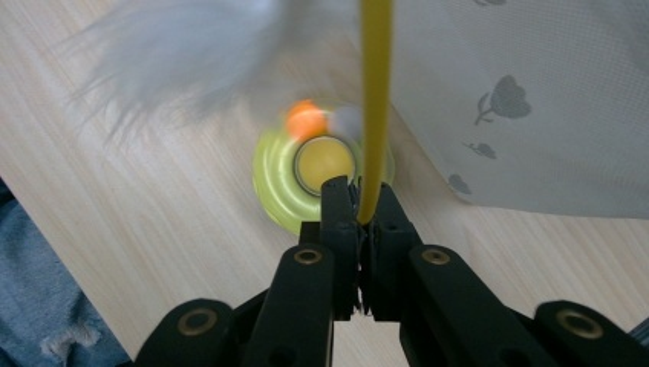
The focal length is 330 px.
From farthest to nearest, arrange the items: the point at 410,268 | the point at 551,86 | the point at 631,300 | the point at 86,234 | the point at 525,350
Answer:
the point at 631,300
the point at 86,234
the point at 551,86
the point at 410,268
the point at 525,350

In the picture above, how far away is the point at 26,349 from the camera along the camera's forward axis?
25.5cm

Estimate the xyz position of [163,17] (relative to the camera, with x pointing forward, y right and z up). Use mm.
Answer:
(246, -120, 123)

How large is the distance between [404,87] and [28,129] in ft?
0.88

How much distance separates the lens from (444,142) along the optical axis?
0.704 feet

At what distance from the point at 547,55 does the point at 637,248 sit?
250 mm

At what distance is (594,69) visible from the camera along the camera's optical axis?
100 mm

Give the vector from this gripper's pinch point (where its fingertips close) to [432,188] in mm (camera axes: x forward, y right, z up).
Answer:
(143, 75, 2)

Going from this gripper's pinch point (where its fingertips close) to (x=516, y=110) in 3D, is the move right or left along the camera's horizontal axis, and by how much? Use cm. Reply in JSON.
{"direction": "right", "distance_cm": 7.2}

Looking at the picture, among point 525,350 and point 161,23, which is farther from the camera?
point 161,23

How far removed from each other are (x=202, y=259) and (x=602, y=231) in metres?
0.31

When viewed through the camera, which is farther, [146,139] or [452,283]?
[146,139]

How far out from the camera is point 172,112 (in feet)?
0.80

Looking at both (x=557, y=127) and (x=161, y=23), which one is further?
(x=161, y=23)

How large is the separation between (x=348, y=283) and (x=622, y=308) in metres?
0.30

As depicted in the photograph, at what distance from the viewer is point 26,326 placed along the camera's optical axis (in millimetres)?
251

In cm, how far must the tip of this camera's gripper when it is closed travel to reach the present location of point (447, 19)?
9.3

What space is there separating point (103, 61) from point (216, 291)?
18.9 cm

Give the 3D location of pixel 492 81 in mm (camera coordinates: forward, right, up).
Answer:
(141, 71, 43)

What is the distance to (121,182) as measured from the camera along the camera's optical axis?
24.1cm

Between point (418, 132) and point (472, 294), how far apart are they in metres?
0.19

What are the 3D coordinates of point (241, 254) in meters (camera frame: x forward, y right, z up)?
(0.245, -0.061, -0.053)

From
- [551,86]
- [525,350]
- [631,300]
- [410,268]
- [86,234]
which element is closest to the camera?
[525,350]

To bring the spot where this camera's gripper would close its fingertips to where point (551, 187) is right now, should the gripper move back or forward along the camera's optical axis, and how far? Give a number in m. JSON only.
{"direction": "forward", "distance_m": 0.041}

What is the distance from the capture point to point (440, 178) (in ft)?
0.84

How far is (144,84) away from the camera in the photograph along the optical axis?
0.802 feet

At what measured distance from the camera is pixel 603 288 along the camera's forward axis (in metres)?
0.26
